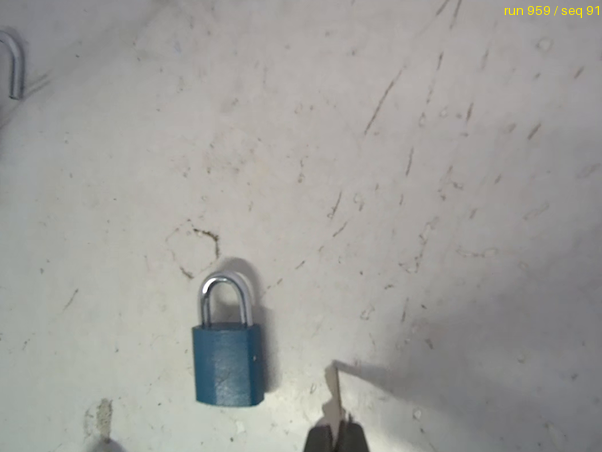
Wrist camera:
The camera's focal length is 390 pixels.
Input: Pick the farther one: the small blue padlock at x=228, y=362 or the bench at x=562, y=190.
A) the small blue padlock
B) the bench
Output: A
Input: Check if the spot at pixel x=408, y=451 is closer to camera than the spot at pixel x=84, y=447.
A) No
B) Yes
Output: B
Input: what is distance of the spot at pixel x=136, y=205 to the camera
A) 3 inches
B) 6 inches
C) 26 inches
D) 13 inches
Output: B
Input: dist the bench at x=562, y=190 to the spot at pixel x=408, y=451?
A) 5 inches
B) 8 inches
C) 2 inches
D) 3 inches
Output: D
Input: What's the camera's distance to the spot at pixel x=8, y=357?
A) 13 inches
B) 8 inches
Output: B
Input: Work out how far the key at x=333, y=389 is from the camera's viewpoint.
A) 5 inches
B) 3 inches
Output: A
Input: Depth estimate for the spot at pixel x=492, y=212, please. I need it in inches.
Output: 4 inches
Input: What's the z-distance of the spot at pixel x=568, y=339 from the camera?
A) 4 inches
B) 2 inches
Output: A
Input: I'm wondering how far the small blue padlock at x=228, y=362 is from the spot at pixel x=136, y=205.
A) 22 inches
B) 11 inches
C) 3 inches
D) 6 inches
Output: C
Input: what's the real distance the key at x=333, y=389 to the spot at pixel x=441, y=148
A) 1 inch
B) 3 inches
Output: B
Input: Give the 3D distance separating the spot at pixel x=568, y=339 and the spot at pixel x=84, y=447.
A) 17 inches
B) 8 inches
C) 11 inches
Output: B
